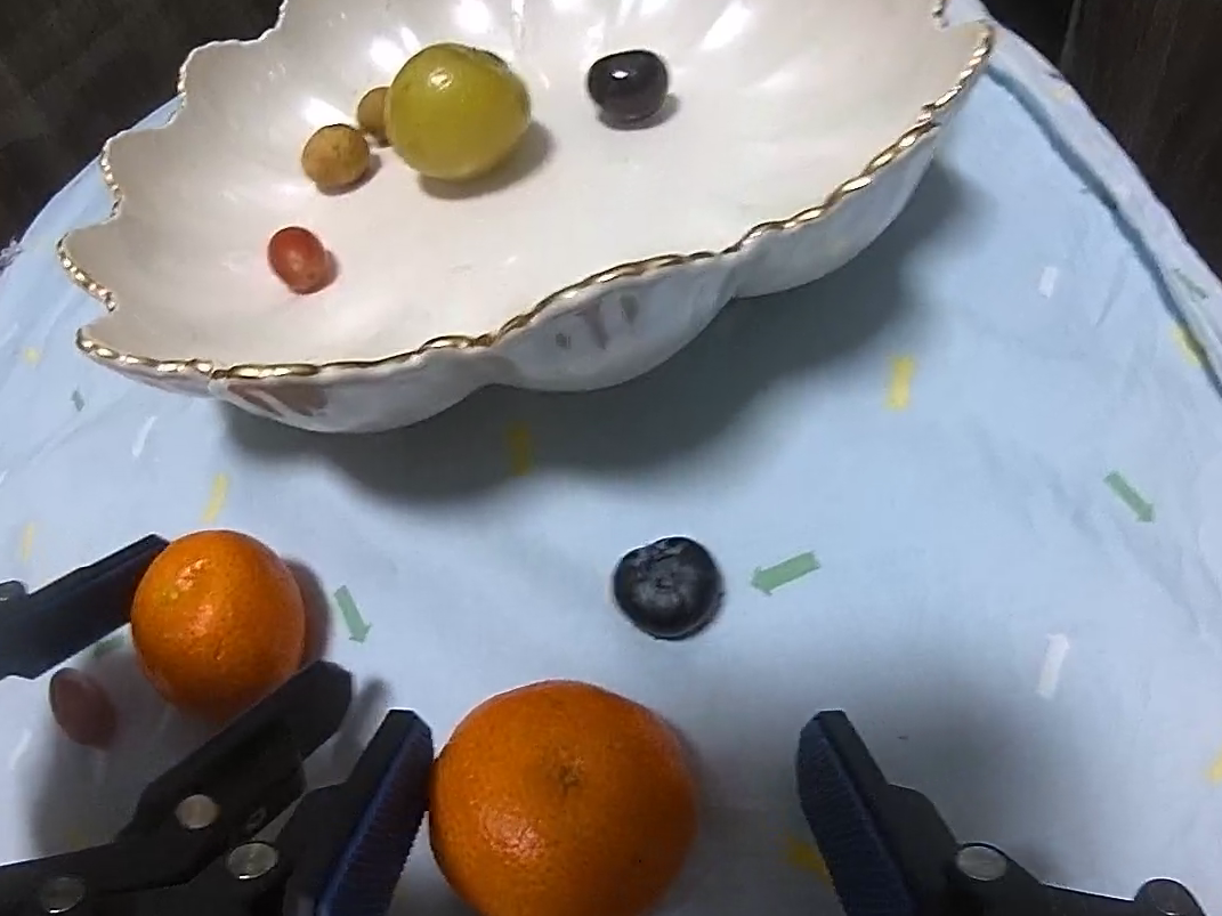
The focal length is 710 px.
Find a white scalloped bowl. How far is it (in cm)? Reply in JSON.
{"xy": [817, 72], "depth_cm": 19.2}
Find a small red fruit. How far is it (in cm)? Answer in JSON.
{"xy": [297, 258], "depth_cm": 19.5}
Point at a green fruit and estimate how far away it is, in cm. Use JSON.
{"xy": [455, 98], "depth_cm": 17.9}
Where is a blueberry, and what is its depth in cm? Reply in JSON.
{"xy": [671, 588], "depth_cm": 13.9}
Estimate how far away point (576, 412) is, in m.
0.173
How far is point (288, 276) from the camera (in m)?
0.197
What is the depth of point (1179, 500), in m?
0.132
